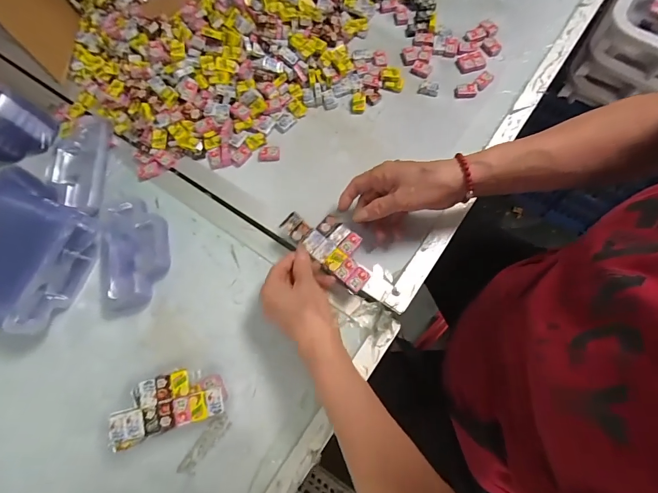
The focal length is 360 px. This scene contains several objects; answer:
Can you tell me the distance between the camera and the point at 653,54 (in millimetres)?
627

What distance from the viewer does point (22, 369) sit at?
418 mm

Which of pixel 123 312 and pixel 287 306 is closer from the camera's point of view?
pixel 287 306

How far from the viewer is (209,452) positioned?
38.1 centimetres

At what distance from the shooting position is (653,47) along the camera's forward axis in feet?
2.018

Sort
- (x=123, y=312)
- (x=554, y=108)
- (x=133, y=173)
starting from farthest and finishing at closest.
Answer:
1. (x=554, y=108)
2. (x=133, y=173)
3. (x=123, y=312)

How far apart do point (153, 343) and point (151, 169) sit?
0.230m

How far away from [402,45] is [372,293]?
0.386 metres

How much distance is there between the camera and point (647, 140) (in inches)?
12.65

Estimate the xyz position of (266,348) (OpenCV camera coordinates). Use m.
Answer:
(-0.070, 0.114, 0.405)

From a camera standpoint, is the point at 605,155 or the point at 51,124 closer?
the point at 605,155

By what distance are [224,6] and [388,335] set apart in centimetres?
49.7

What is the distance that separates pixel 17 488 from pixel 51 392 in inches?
3.74

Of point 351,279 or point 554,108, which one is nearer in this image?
point 351,279

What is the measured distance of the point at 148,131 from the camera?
1.625 feet

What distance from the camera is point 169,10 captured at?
21.26 inches

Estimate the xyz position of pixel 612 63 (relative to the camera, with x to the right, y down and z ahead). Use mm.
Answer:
(525, -338, 672)

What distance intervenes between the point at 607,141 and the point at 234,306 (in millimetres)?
411

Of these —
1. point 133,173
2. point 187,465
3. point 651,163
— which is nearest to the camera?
point 651,163

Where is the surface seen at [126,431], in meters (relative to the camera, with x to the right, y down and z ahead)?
(-0.206, 0.188, 0.368)

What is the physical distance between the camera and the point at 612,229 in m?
0.261

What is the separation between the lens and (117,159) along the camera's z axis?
50.5 centimetres

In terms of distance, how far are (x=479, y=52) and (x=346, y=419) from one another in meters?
0.523
